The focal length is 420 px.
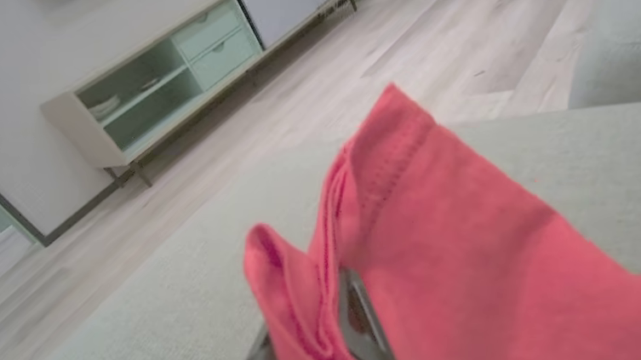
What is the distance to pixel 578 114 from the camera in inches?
12.91

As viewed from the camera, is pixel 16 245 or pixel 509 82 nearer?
pixel 509 82

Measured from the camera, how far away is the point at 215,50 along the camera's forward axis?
7.321 feet

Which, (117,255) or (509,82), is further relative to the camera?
(117,255)

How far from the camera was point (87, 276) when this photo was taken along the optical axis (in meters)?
1.48

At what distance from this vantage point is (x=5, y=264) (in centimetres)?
205.5

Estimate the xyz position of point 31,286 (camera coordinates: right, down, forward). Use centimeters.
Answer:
(-119.0, 43.2, 165.2)

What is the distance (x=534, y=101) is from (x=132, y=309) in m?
1.06

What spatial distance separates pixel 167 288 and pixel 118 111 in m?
1.70

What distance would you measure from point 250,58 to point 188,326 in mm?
2230

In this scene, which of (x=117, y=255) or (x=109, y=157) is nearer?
(x=117, y=255)

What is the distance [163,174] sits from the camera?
2.05 meters

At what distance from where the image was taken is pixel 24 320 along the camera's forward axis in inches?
55.33

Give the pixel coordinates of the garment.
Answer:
[452, 267]

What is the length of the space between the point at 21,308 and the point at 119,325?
5.022 ft

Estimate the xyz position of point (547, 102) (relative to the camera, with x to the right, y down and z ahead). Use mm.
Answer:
(555, -187, 1065)

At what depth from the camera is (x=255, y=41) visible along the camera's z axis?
241.3 cm

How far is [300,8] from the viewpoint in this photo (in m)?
2.66
